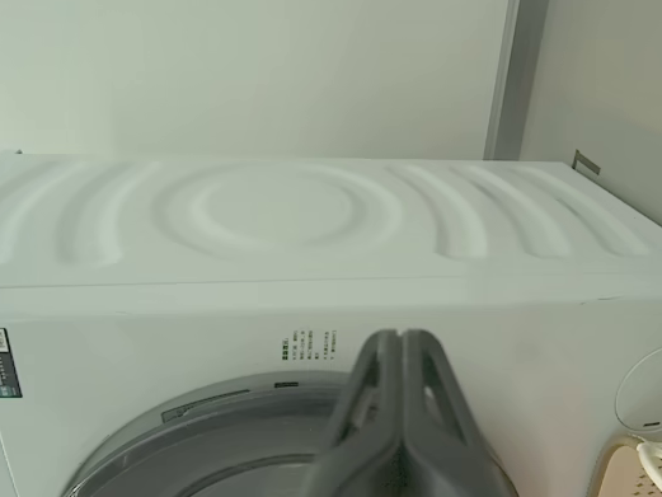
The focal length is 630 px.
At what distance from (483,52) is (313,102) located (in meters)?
0.285

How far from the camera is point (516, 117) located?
1.066 meters

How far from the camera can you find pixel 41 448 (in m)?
0.481

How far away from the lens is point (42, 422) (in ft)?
1.546

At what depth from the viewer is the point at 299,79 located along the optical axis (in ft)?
3.366

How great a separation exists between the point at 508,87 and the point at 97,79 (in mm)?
641

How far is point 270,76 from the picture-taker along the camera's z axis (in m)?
1.020

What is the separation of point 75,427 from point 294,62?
2.290ft

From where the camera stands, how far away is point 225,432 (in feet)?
1.493

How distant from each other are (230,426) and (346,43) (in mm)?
722

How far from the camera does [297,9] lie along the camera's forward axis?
99.4cm

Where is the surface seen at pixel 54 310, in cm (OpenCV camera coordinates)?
(-18.9, 4.3, 43.6)

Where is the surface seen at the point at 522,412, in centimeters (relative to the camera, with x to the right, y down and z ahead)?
(16.1, 13.7, 50.4)

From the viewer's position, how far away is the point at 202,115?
1.030 meters

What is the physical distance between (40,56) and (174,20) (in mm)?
198

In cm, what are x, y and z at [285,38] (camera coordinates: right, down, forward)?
(-6.9, -31.2, 100.6)

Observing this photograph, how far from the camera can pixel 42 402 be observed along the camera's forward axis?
46.3cm
